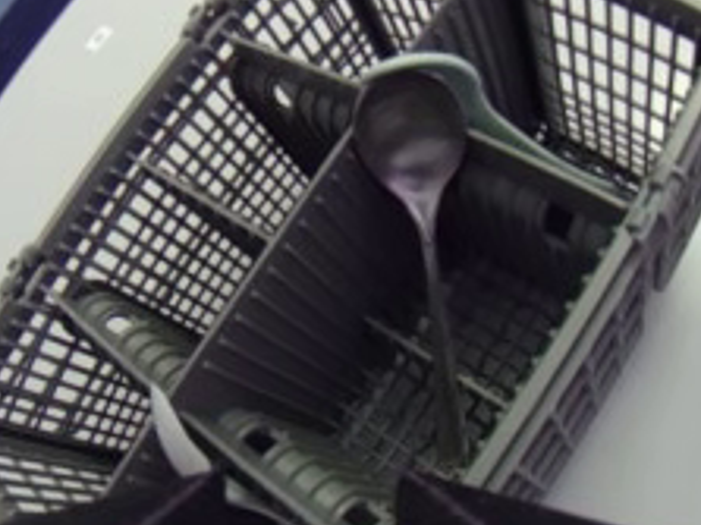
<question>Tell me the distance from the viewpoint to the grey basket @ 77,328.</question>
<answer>The depth is 21.7 centimetres.</answer>
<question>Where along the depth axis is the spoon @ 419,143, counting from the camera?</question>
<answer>The camera is 17.9 centimetres from the spoon @ 419,143.</answer>
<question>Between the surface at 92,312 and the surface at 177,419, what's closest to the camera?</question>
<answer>It looks like the surface at 177,419 is nearer.</answer>
